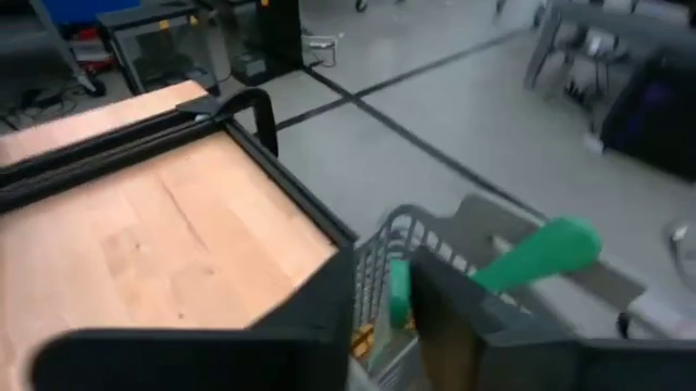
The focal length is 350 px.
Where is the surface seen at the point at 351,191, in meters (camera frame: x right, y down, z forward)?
(0.008, -0.024, 1.618)

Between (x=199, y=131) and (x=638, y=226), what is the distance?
5.796ft

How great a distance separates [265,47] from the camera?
2259 millimetres

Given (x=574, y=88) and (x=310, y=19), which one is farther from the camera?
(x=310, y=19)

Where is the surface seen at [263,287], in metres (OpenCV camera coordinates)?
(-0.089, 0.093, 0.358)

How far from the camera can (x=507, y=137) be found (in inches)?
76.29

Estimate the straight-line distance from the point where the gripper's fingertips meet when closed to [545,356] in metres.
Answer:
0.07

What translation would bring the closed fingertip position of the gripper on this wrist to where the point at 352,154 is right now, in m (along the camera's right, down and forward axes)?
(0.003, -0.236, 1.696)

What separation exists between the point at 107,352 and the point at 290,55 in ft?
8.54

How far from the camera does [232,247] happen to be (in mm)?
393

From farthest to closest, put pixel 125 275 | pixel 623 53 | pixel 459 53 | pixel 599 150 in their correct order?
pixel 459 53
pixel 623 53
pixel 599 150
pixel 125 275

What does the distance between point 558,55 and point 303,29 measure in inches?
79.85

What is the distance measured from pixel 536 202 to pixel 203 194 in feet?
5.04

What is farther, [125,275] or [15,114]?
[15,114]

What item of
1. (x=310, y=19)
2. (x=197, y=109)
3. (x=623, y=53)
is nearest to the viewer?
(x=197, y=109)

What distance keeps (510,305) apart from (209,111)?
0.56m

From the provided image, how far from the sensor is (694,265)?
1351 mm

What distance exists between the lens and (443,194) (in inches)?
63.32

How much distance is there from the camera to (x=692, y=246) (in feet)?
4.65

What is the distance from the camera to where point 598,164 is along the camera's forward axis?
177.7 cm

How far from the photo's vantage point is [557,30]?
2.16m

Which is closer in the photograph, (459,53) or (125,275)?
(125,275)

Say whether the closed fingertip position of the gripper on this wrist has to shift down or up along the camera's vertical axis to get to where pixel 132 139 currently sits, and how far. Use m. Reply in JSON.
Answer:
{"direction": "up", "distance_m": 0.103}

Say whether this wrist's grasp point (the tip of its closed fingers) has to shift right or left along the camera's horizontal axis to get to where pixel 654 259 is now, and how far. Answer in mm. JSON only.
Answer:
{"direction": "right", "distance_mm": 1193}

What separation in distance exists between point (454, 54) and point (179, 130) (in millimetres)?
2612

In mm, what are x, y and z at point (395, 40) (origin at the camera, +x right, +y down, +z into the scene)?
(371, -1287, 2869)

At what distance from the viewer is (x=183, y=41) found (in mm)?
1945
